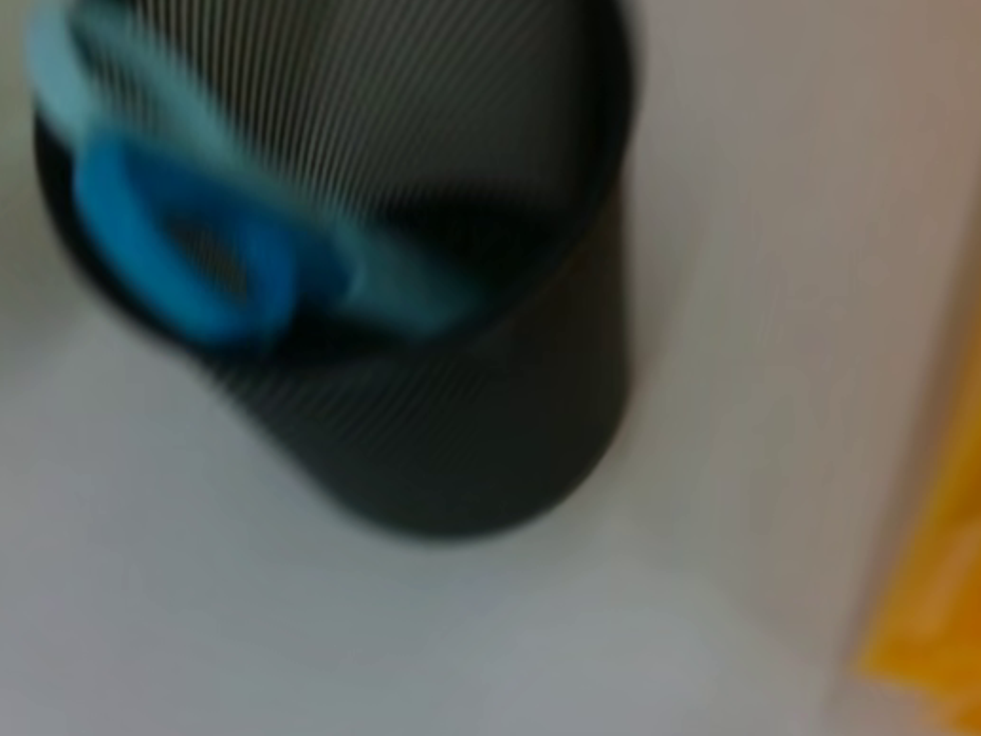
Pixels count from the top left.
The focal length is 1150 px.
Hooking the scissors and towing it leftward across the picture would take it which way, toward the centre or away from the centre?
Away from the centre.
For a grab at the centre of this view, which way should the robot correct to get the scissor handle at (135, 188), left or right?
Left.
